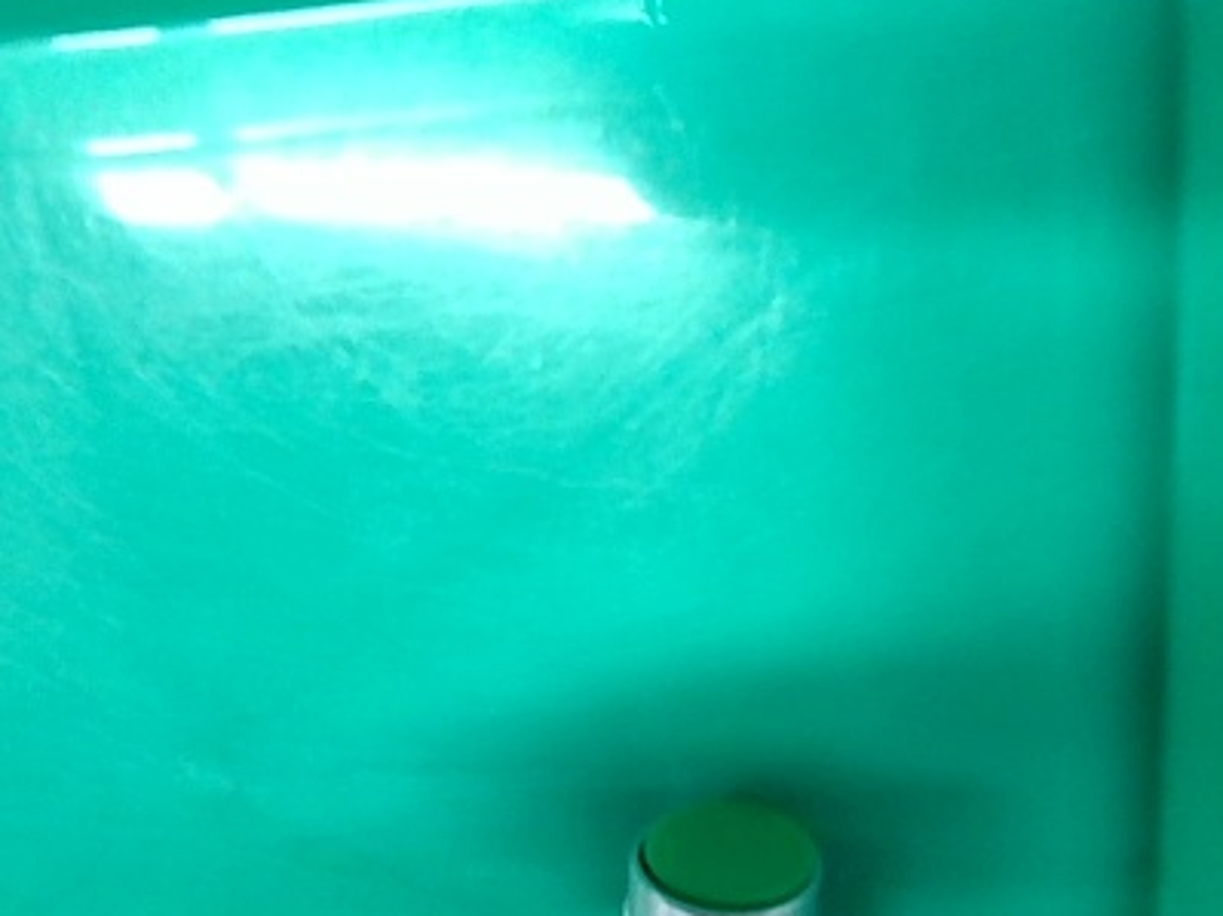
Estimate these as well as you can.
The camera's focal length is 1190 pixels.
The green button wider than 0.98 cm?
yes
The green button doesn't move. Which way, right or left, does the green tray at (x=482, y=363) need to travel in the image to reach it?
right
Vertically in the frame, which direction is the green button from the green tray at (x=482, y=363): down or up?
down
